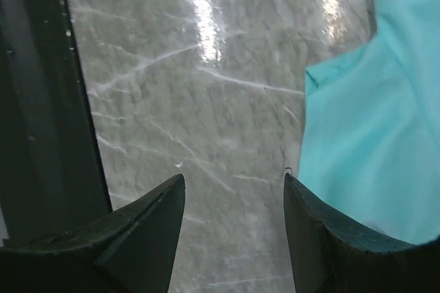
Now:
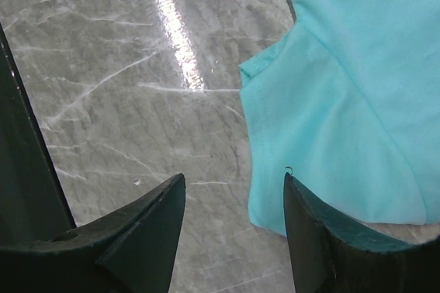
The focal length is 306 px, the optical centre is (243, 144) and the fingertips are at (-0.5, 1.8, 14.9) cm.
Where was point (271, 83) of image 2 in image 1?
[340, 94]
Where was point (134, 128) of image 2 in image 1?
[185, 110]
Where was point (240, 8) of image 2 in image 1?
[318, 9]
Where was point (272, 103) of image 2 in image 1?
[335, 114]
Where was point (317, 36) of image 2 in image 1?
[395, 54]
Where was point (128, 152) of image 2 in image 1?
[174, 133]
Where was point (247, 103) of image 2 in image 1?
[312, 110]
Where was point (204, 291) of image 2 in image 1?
[226, 279]
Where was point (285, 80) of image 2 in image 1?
[354, 93]
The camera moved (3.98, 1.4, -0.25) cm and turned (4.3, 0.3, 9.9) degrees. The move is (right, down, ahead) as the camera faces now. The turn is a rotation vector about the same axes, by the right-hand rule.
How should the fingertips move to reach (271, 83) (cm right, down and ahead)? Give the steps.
Same point in image 1: (340, 94)
Lens distortion: small
Corrected for the turn = (340, 94) rotated by (-4.3, -0.3, -9.9) degrees = (329, 102)
Parallax in x = 329 − 271 = 58 px
Pixels from centre = 329 − 243 = 86 px
Depth = (focal length × move right − pixels from centre × move ahead) ÷ parallax = (306 × 3.98 − 86 × (-0.25)) ÷ 58 = (1217.88 − (-21.5)) ÷ 58 = 1239.38 ÷ 58 = 21.4 cm
Right of the camera = (x − centre x) × depth ÷ focal length = (271 − 243) × 21.4 ÷ 306 = 2.0 cm
Down from the camera = (y − centre y) × depth ÷ focal length = (83 − 144) × 21.4 ÷ 306 = -4.3 cm
Offset = (right, down, depth) − fingertips = (2.0, -4.3, 21.4) − (-0.5, 1.8, 14.9) = (2.5, -6.1, 6.5) cm
Between the fingers? no
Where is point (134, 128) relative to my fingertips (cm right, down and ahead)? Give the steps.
Same point in image 1: (185, 110)
Lens distortion: small
Corrected for the turn = (185, 110) rotated by (-4.3, -0.3, -9.9) degrees = (181, 144)
Parallax in x = 181 − 134 = 47 px
Pixels from centre = 181 − 243 = -62 px
Depth = (focal length × move right − pixels from centre × move ahead) ÷ parallax = (306 × 3.98 − (-62) × (-0.25)) ÷ 47 = (1217.88 − 15.5) ÷ 47 = 1202.38 ÷ 47 = 25.6 cm
Right of the camera = (x − centre x) × depth ÷ focal length = (134 − 243) × 25.6 ÷ 306 = -9.1 cm
Down from the camera = (y − centre y) × depth ÷ focal length = (128 − 144) × 25.6 ÷ 306 = -1.3 cm
Offset = (right, down, depth) − fingertips = (-9.1, -1.3, 25.6) − (-0.5, 1.8, 14.9) = (-8.6, -3.1, 10.7) cm
Between the fingers? no
